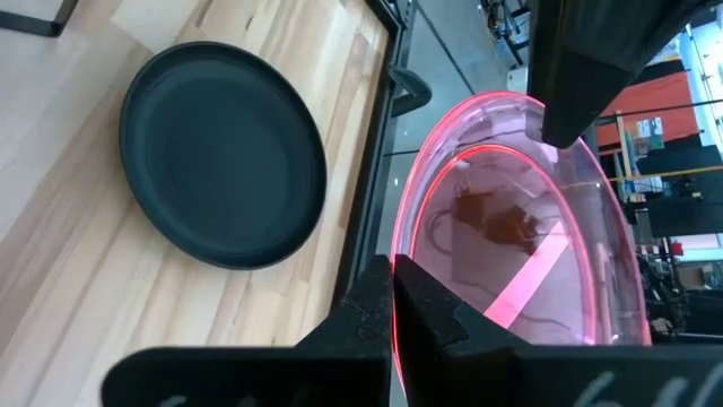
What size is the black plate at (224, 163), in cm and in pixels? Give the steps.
Real size ≈ 19.0 cm
Edge pixels: (161, 53), (283, 256)
Size in pixels = √((283 − 161)² + (256 − 53)²) = 237 px
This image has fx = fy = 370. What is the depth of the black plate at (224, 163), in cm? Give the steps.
Distance from the camera = focal length × real size / size in pixels = 370 × 19.0 / 237 = 29.7 cm
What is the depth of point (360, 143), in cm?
49.7
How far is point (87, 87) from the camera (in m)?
0.25
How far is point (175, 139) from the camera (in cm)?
28.9
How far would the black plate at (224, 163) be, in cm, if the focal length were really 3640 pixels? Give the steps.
Distance from the camera = focal length × real size / size in pixels = 3640 × 19.0 / 237 = 291.8 cm
